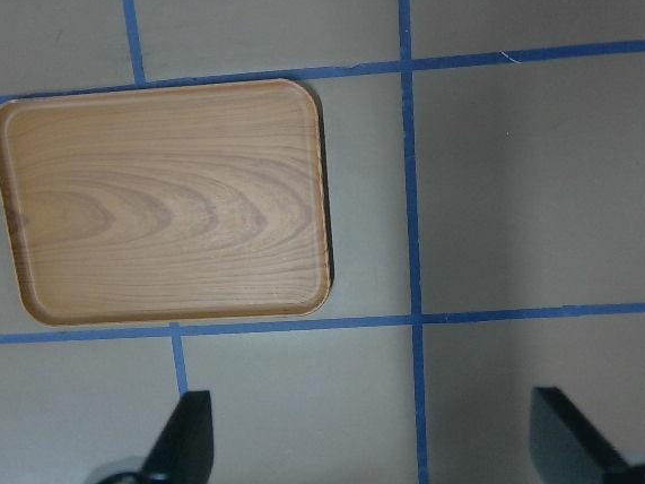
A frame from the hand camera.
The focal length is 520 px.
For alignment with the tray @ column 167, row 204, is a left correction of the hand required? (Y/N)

Y.

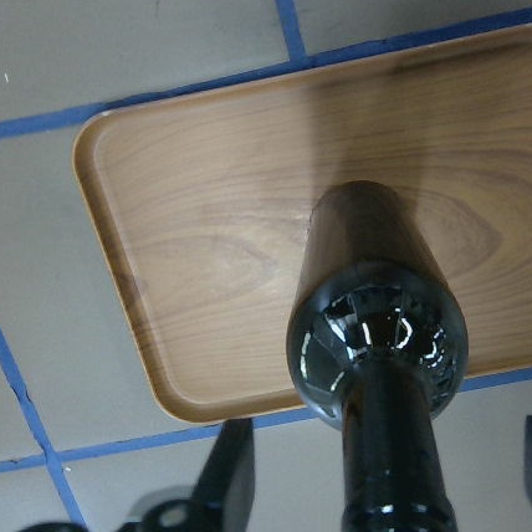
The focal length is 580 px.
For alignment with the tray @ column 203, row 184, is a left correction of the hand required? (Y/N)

Y.

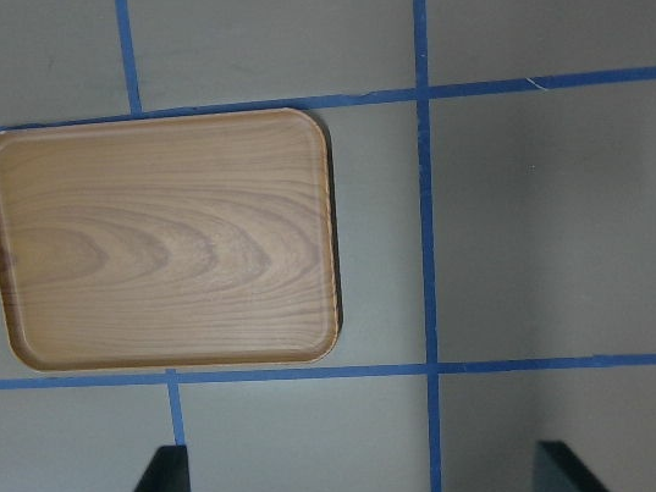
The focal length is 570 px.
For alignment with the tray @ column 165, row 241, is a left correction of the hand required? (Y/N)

Y.

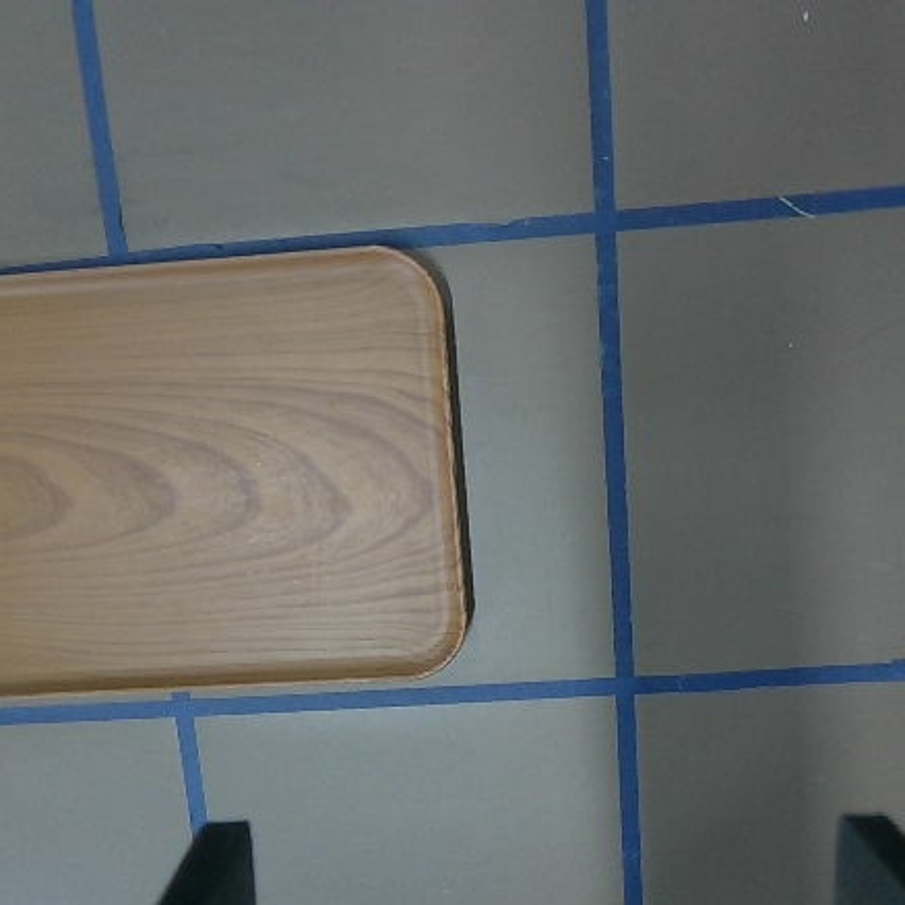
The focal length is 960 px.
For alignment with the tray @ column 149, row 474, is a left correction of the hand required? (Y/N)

Y.

